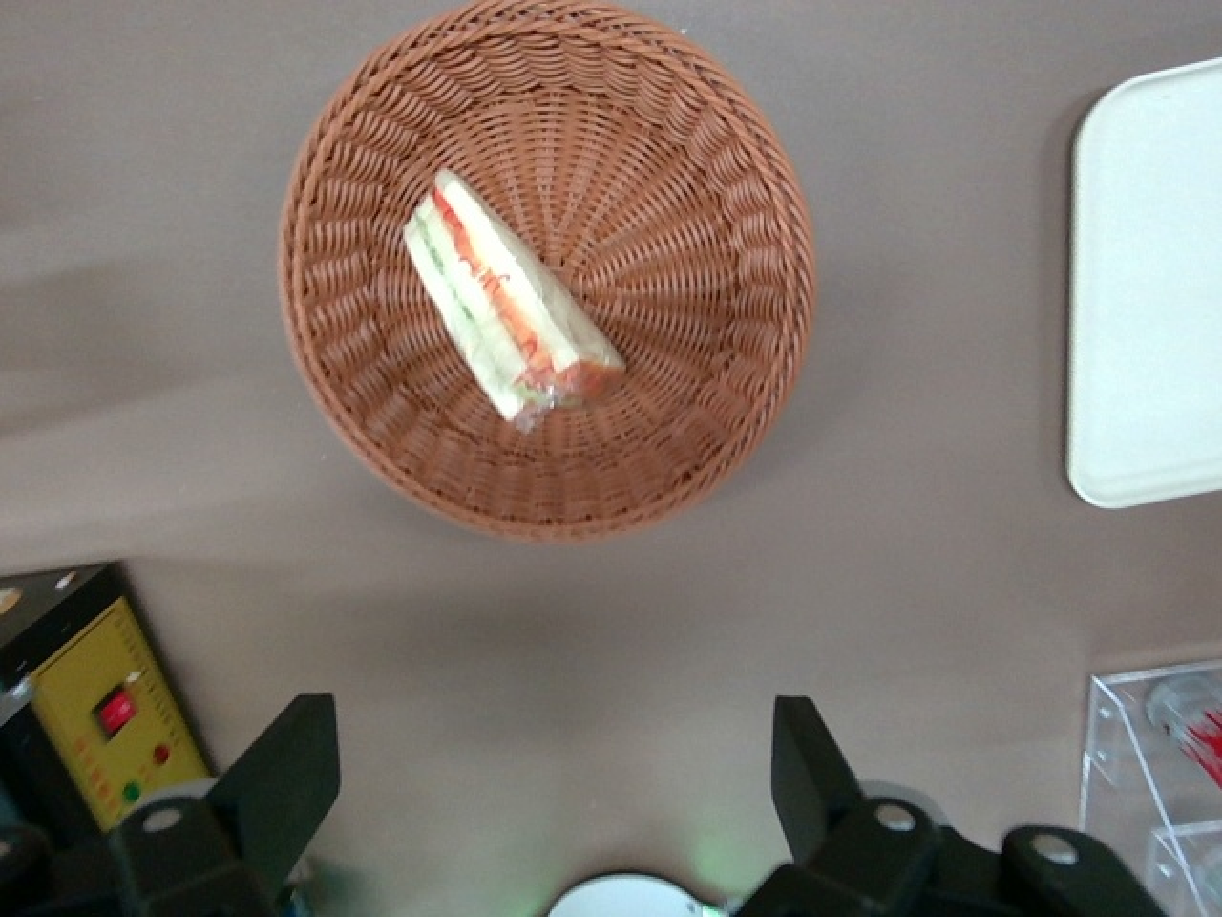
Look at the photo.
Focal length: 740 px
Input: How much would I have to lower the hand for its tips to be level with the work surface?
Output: I'd estimate 331 mm.
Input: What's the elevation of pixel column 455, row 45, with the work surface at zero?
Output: It's 54 mm up.
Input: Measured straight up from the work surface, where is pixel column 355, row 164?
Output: It's 35 mm up.
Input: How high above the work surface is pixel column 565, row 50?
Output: It's 40 mm up.
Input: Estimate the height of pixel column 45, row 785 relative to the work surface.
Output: It's 122 mm up.
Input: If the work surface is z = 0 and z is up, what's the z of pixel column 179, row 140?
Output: It's 0 mm up.
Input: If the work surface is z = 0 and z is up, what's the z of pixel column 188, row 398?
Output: It's 0 mm up.
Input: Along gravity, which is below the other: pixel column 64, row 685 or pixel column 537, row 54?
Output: It's pixel column 537, row 54.
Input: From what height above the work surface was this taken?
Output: It's 462 mm up.
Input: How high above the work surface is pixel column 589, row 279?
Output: It's 16 mm up.
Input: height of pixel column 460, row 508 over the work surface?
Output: Its height is 53 mm.
